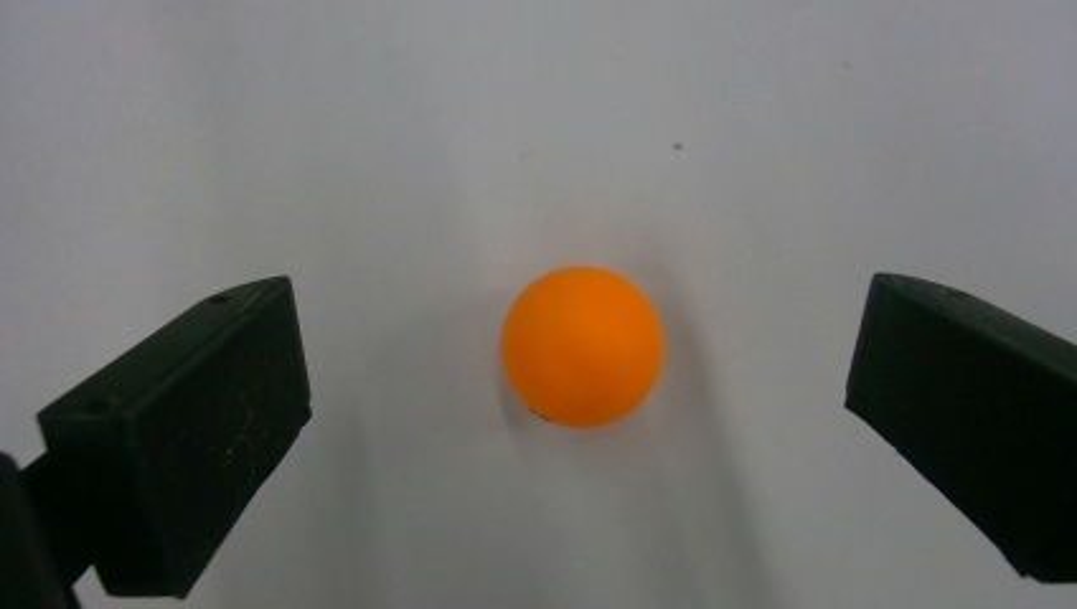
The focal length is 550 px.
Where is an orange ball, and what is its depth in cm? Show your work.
Location: (582, 346)
Edges: (501, 346), (664, 346)
Size in the image = 664 - 501 = 163 px
True size: about 3.8 cm
Distance = focal length * true size / size in the image = 550 * 3.8 / 163 = 12.8 cm
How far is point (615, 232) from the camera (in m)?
0.16
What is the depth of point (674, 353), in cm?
15.6
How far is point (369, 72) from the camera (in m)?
0.17
